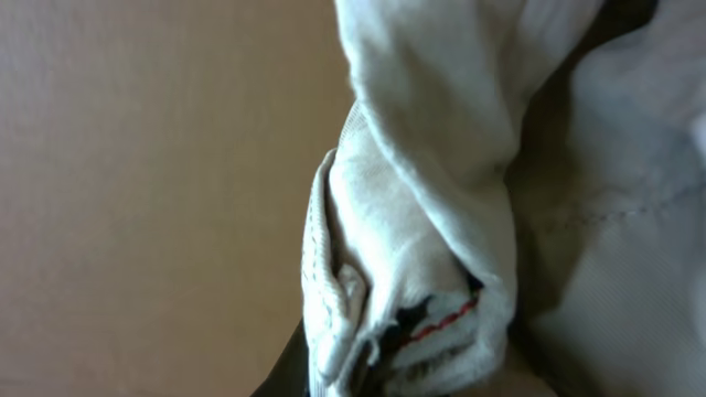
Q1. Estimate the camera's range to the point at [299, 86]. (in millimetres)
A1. About 164 millimetres from the camera.

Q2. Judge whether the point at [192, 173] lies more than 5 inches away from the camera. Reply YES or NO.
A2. YES

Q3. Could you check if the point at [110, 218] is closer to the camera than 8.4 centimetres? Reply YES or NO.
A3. NO

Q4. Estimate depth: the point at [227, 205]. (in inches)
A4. Roughly 7.5 inches from the viewpoint.

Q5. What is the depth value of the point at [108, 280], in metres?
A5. I'd say 0.215 metres.

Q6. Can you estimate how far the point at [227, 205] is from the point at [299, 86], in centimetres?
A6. Estimated: 7.4 centimetres.

